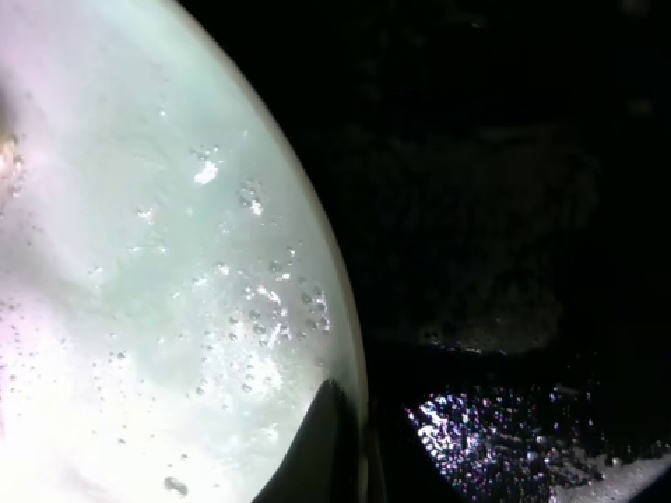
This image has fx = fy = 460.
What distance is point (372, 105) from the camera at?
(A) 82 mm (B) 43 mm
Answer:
A
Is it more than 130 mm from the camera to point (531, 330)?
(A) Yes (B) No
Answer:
B
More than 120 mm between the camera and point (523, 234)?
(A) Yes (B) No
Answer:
B
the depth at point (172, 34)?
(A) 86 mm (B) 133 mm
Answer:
A
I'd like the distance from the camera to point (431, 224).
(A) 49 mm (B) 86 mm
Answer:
B
